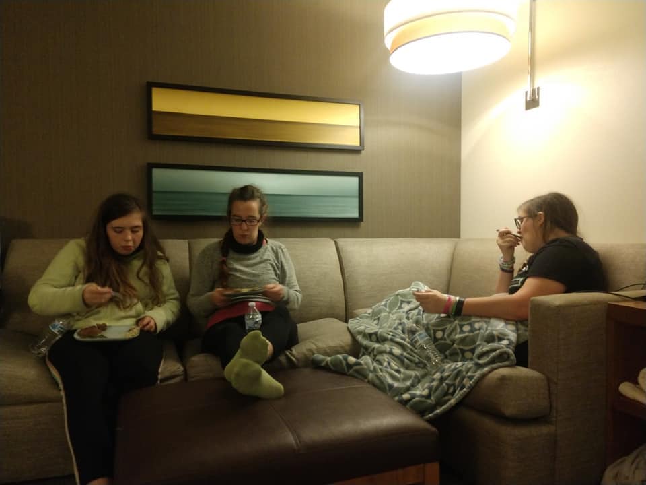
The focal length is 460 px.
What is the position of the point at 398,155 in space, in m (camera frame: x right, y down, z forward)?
(0.48, -0.55, 2.94)

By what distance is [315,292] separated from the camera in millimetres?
2346

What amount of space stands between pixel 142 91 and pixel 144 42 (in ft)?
0.84

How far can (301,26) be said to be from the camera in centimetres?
269

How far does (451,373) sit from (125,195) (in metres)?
1.45

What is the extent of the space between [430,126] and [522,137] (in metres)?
0.66

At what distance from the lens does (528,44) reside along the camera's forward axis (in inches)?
95.4

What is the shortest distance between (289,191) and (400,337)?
1.19 m

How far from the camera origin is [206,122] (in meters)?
2.49

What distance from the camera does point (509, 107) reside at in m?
2.60

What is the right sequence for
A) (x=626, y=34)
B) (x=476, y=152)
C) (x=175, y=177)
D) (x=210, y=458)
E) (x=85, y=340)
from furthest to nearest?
(x=476, y=152)
(x=175, y=177)
(x=626, y=34)
(x=85, y=340)
(x=210, y=458)

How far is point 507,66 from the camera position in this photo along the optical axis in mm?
2621

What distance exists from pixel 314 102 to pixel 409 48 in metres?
0.73

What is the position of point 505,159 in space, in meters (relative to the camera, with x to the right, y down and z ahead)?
(1.05, -0.47, 2.64)

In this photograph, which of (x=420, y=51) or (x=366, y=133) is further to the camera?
(x=366, y=133)

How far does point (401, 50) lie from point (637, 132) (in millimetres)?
1055

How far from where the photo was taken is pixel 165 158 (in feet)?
8.03

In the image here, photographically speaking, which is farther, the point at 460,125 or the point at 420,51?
the point at 460,125

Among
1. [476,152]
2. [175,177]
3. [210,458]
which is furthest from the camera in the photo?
[476,152]

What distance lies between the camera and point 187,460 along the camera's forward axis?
1.07m

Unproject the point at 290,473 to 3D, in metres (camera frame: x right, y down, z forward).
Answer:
(-0.08, 0.57, 1.13)

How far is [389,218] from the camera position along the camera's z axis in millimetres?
2924
